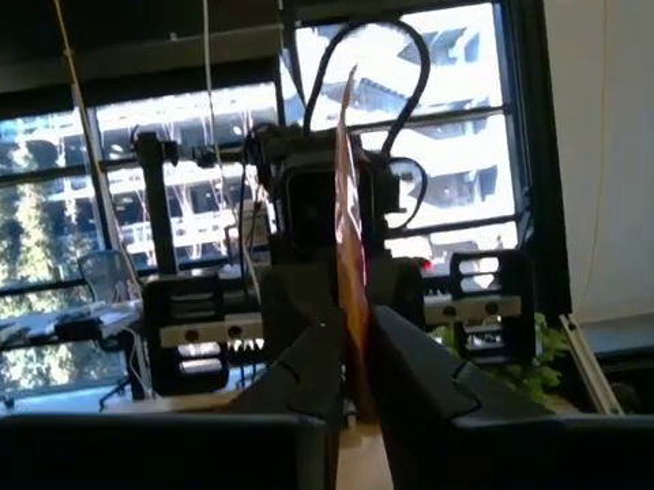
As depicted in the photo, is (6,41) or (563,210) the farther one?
(6,41)

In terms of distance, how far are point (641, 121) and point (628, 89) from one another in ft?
0.756

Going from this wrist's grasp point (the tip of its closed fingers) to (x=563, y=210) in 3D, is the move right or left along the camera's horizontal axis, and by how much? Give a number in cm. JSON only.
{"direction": "right", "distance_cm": 30.3}

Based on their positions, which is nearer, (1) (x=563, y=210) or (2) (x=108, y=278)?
(1) (x=563, y=210)

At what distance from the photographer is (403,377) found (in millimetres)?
75

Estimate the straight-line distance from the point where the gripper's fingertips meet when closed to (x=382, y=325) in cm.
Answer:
1.8

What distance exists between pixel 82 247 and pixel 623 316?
12.839 ft

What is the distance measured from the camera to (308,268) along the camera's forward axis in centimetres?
19.9

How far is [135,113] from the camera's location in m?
3.012

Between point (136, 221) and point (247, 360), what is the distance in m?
3.183

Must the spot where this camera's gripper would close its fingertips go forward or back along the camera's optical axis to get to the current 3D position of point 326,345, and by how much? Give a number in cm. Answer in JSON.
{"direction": "back", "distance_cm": 3.0}

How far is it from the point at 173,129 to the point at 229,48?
0.667m

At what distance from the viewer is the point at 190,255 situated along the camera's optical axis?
308.3 centimetres

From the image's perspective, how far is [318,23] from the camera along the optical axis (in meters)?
2.984

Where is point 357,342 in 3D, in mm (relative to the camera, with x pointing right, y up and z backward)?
(7, -21, -95)

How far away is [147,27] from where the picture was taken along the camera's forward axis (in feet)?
9.390

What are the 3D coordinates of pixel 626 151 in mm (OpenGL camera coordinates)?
(1994, 622, -2957)

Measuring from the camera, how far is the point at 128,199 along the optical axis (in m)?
3.088

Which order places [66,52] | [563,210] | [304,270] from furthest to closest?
[66,52] → [563,210] → [304,270]

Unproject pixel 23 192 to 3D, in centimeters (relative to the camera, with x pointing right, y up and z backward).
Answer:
(-215.9, 37.3, -307.9)

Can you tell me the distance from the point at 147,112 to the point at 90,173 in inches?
23.34

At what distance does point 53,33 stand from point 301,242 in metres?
3.449

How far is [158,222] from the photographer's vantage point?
103.4 cm

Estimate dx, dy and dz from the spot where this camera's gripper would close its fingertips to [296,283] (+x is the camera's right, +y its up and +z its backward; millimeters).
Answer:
(-22, 3, -84)

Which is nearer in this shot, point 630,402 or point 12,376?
point 630,402

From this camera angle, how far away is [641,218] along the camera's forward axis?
3.017m

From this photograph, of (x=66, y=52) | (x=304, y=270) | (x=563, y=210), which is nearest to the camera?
(x=304, y=270)
